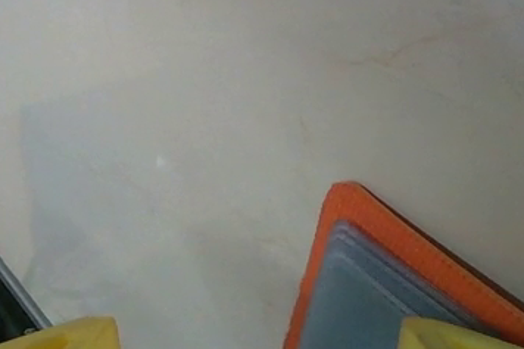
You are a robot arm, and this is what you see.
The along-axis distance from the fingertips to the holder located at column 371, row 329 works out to 1.6 cm.
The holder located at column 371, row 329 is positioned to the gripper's right.
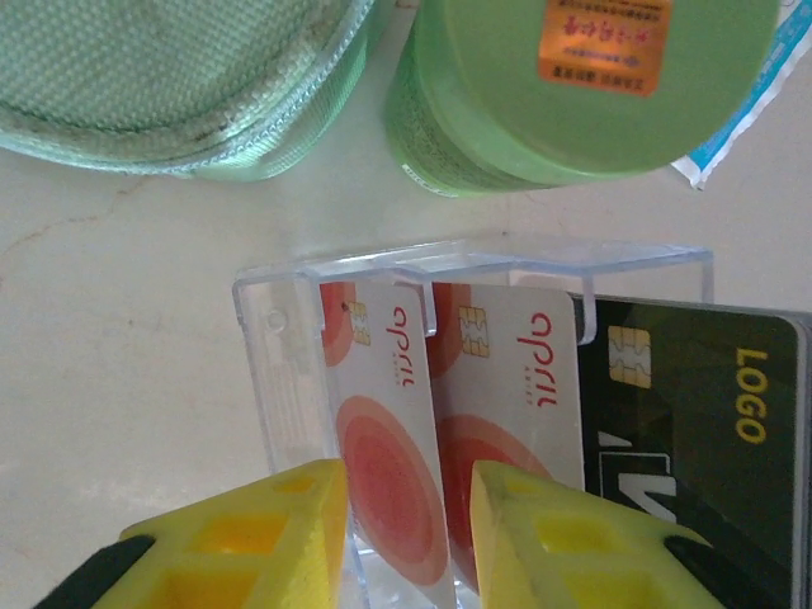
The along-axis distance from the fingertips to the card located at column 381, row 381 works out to 3.8 cm.
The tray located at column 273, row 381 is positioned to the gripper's left.
